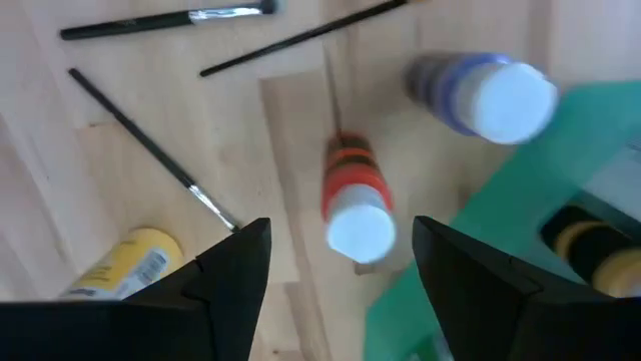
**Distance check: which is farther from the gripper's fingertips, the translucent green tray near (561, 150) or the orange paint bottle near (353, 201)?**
translucent green tray

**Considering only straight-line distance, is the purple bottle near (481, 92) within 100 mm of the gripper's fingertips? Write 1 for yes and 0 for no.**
1

